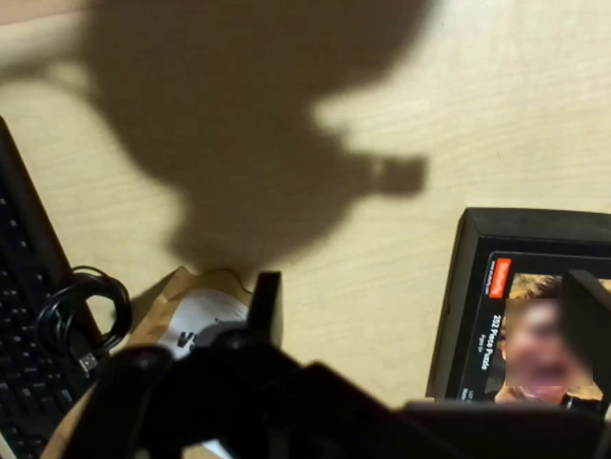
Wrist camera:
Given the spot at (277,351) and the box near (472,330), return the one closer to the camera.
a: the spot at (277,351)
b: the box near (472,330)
a
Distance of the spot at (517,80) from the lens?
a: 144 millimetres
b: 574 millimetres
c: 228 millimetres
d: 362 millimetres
d
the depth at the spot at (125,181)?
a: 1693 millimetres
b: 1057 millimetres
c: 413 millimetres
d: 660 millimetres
c
